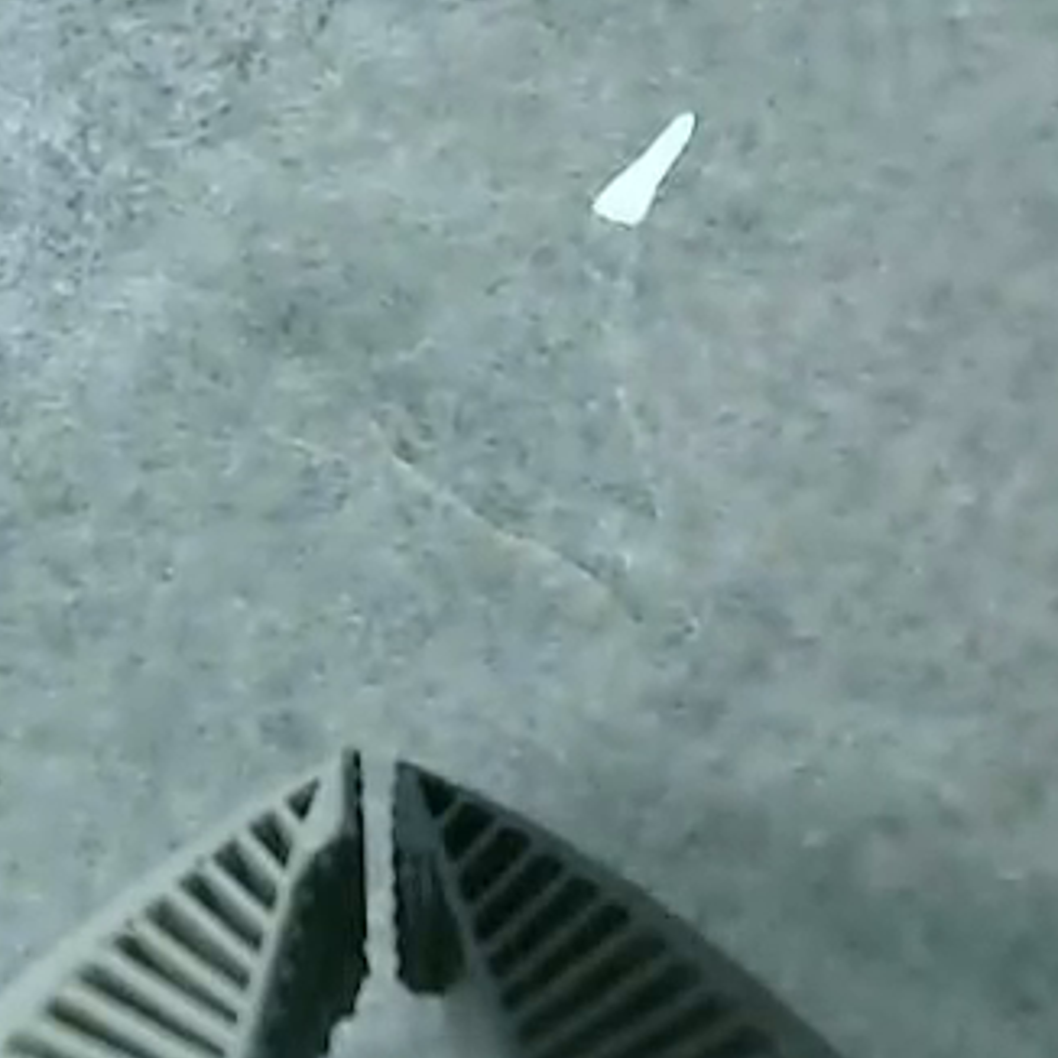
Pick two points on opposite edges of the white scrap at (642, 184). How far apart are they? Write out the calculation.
Physical size ~ 1.4 cm
Endpoints: (608, 219), (690, 136)
Size in the image = sqrt((690 - 608)**2 + (219 - 136)**2) = 117 px
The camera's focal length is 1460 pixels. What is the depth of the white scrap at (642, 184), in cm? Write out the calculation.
Depth = focal length * physical size / size in the image = 1460 * 1.4 / 117 = 17.5 cm
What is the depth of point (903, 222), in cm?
16.4
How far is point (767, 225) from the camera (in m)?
0.17
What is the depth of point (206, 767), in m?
0.15
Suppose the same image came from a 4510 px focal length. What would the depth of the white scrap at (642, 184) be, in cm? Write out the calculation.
Depth = focal length * physical size / size in the image = 4510 * 1.4 / 117 = 54.0 cm
